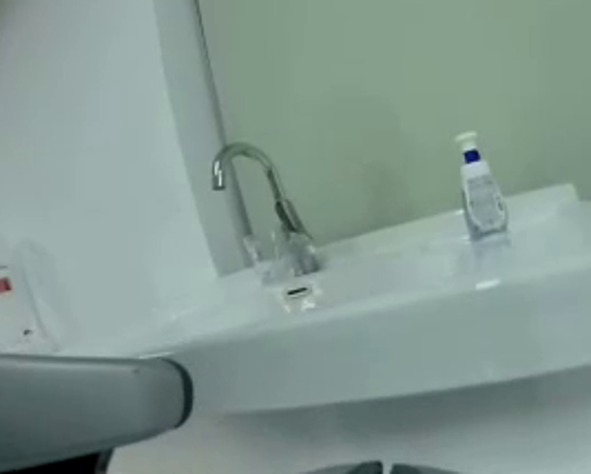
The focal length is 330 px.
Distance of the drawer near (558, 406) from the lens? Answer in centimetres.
about 13.2 centimetres

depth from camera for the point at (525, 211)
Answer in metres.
about 0.480 metres

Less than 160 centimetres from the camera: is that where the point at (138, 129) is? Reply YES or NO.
YES

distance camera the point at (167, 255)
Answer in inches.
about 34.3 inches

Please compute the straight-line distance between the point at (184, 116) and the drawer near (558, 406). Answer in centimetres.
about 92.4 centimetres

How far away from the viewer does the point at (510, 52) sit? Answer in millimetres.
about 611 millimetres

